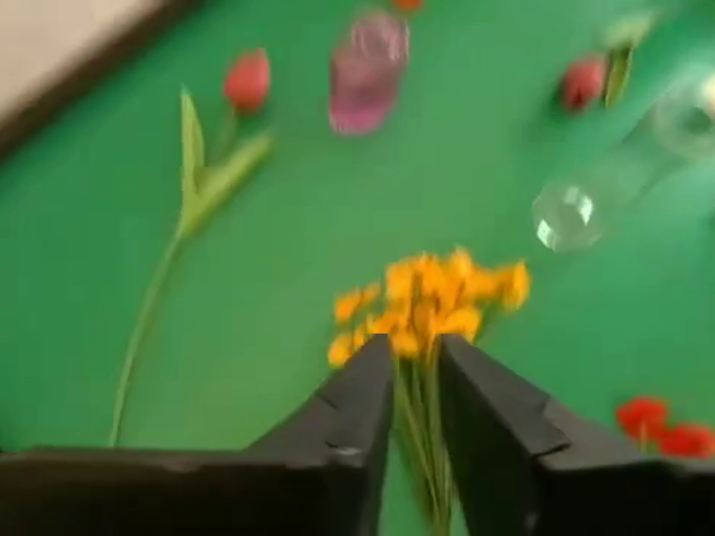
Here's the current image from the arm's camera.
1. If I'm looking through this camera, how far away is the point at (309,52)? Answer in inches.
Roughly 17.0 inches from the viewpoint.
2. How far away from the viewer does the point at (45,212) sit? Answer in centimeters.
The depth is 36.7 centimeters.
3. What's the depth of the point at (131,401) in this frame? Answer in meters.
About 0.337 meters from the camera.
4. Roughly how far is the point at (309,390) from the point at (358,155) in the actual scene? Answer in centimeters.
Approximately 19.7 centimeters.
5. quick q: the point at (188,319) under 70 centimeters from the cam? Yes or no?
yes
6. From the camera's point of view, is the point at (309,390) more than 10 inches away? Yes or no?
yes
